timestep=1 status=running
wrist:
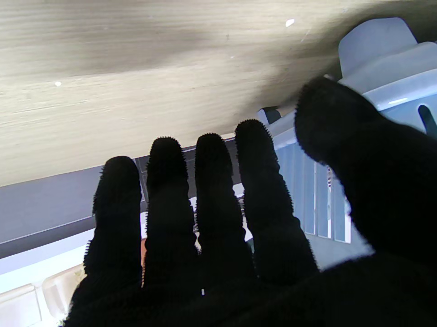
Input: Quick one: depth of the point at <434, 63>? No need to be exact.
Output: The point at <434, 63> appears at a camera distance of 7 inches.
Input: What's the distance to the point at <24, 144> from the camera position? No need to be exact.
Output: In camera coordinates, the point at <24, 144> has a depth of 9 inches.
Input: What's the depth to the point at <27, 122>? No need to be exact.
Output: The picture puts the point at <27, 122> at a depth of 8 inches.
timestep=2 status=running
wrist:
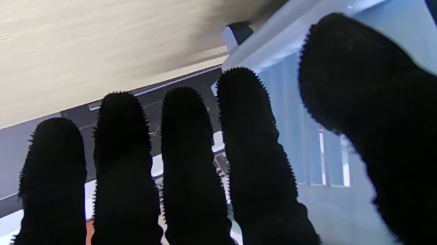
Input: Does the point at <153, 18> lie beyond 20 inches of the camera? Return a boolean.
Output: false
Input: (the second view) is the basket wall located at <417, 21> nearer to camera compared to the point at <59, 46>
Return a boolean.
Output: true
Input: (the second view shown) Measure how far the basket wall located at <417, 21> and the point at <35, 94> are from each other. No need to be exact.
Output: The point at <35, 94> lies at a distance from the basket wall located at <417, 21> of about 13 inches.
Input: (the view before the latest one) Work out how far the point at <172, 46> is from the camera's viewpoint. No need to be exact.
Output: The camera's distance to the point at <172, 46> comes out to 6 inches.
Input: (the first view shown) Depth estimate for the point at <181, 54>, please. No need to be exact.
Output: The camera's distance to the point at <181, 54> comes out to 7 inches.
